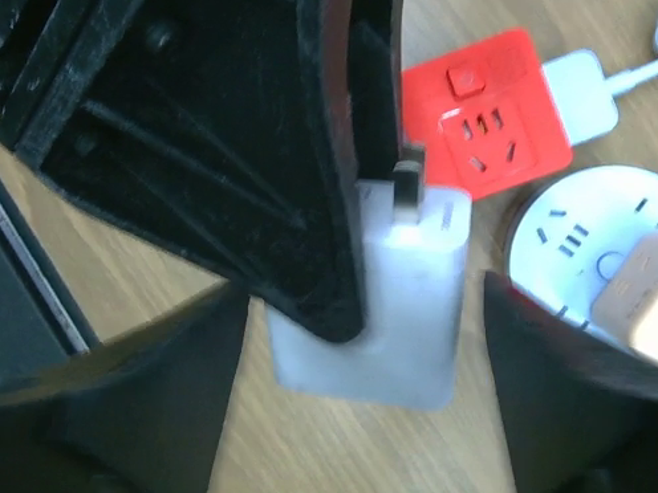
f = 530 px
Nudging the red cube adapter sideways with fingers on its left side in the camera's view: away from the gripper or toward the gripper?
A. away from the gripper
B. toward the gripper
A.

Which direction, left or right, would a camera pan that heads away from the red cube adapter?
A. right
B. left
B.

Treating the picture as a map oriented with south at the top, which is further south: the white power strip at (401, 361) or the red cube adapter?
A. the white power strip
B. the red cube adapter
B.

